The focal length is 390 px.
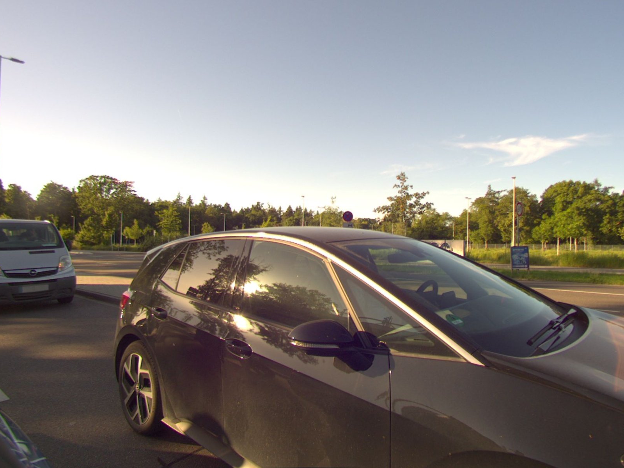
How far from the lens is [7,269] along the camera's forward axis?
7.97 meters

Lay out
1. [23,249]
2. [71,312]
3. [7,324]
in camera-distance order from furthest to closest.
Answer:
[23,249], [71,312], [7,324]

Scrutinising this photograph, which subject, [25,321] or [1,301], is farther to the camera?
[1,301]

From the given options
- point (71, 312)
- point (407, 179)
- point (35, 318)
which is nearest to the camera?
point (35, 318)

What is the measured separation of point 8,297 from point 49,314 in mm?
861

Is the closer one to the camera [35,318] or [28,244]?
[35,318]

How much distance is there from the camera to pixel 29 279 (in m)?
8.09

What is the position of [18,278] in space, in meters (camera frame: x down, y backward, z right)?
(0.88, -8.02, -5.96)

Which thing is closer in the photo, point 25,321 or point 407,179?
point 25,321

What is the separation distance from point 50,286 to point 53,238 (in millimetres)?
1558

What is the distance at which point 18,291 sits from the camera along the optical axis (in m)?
7.92

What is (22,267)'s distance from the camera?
8146 mm

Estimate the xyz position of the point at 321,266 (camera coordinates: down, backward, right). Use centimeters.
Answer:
(25, -307, 9)

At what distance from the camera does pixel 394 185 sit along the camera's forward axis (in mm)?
29323

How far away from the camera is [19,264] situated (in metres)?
8.13

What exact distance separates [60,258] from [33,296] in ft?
3.28

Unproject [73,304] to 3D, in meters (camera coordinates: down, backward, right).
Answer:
(1.58, -9.01, -5.46)

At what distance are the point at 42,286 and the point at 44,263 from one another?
55 cm

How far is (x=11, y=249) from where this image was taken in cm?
848

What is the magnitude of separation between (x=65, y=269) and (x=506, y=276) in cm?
923

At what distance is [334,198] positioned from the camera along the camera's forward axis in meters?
56.0

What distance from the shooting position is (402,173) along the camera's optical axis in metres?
28.9

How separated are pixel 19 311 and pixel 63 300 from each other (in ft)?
3.09
